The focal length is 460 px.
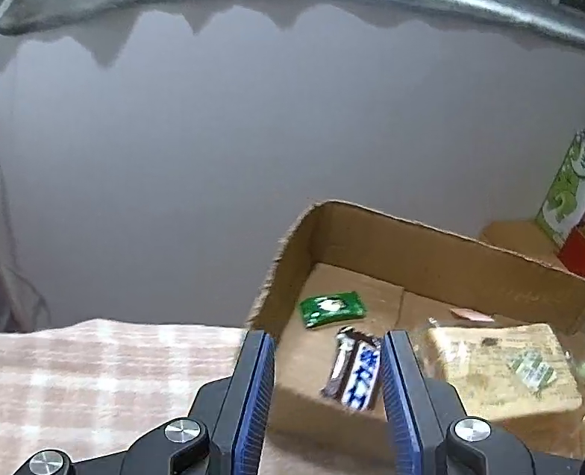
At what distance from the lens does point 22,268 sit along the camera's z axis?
0.752m

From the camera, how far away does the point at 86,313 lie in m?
0.849

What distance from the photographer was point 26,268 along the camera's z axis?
2.473 feet

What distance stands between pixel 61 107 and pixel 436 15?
572mm

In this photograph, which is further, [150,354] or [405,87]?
[405,87]

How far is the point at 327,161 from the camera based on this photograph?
737 mm

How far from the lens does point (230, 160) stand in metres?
0.702

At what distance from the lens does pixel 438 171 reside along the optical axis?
797 mm

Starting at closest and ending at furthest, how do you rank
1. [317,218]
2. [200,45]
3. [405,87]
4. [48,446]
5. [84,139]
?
[48,446] → [317,218] → [200,45] → [84,139] → [405,87]

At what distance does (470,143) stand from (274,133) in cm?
35.6

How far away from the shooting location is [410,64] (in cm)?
65.3

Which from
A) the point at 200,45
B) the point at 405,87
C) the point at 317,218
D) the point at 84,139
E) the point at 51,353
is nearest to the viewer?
the point at 51,353

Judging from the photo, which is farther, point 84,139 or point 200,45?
point 84,139

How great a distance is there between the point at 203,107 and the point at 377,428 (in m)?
0.537

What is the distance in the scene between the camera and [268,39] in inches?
23.40

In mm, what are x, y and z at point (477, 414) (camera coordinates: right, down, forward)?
(110, 109, 247)

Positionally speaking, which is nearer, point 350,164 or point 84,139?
point 84,139

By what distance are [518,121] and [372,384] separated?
2.247ft

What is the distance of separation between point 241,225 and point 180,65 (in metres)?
0.298

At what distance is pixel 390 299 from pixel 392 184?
46.9cm

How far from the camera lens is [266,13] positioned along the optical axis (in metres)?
0.570

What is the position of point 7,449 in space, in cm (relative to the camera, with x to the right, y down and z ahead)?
(-17.6, 12.9, 22.0)

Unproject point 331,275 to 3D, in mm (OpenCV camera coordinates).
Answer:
(31, 31, 370)
